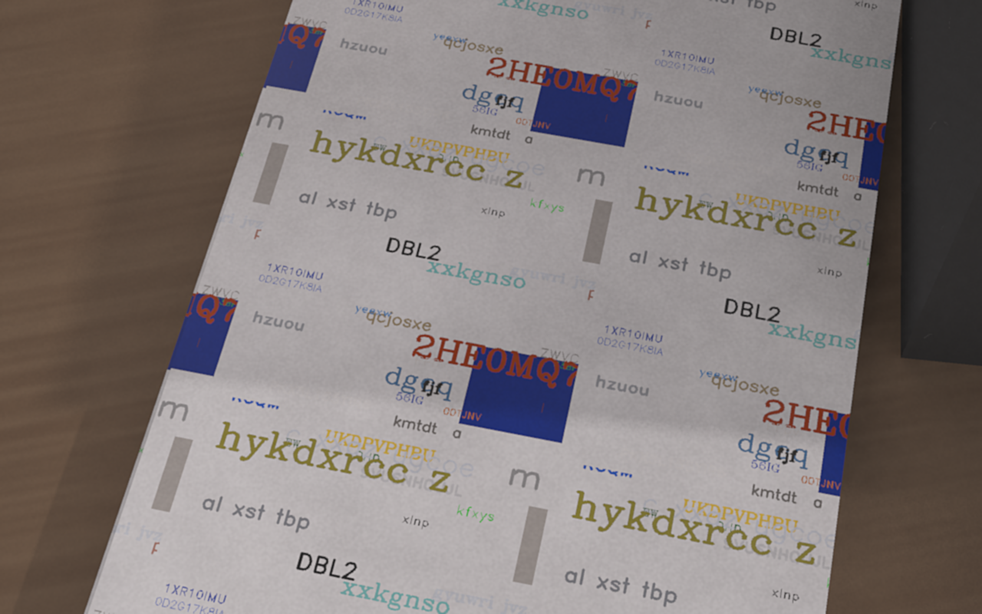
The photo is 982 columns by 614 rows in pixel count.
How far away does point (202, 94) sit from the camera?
1.288 feet

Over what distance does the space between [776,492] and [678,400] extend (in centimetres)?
2.7

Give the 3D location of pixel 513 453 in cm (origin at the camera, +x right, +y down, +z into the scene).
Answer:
(0.4, 2.9, 33.4)

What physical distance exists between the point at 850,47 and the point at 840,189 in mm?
38

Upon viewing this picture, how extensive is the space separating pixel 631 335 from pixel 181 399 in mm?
92

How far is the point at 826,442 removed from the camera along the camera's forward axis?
13.19 inches

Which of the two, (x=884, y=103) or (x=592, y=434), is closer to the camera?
(x=592, y=434)

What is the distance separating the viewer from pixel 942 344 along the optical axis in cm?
35.2

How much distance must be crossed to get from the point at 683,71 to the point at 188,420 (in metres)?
0.134

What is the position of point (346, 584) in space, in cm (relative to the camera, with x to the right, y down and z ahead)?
(-2.8, 5.3, 32.2)

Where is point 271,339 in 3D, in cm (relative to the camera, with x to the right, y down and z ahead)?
(-4.5, 0.7, 34.7)

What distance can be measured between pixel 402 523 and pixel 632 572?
4.5 cm

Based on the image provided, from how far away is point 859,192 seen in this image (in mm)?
363

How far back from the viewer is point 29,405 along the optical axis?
1.164ft

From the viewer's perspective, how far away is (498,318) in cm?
34.9

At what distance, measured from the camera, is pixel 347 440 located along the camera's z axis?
0.336 meters

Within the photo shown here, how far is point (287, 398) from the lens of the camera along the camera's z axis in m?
0.341

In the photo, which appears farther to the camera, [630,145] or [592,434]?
[630,145]

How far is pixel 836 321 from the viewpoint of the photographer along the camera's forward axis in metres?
0.348

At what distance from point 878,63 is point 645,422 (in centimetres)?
10.4
